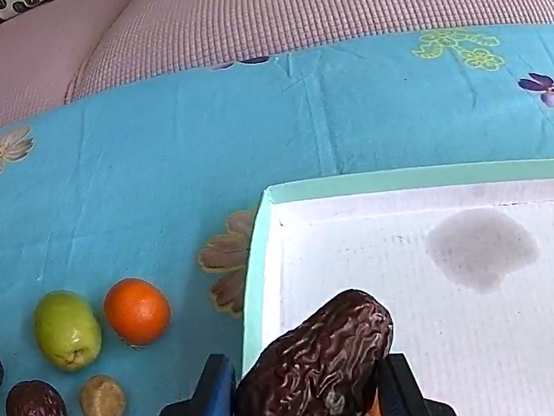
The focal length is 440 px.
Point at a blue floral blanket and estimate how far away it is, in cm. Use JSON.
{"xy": [146, 179], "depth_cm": 29.9}
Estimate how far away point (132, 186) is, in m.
0.297
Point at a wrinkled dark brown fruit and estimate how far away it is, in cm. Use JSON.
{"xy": [306, 396], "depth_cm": 11.4}
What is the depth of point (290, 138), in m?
0.298
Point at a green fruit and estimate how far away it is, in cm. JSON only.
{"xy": [67, 331], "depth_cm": 20.6}
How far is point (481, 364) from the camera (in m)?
0.189
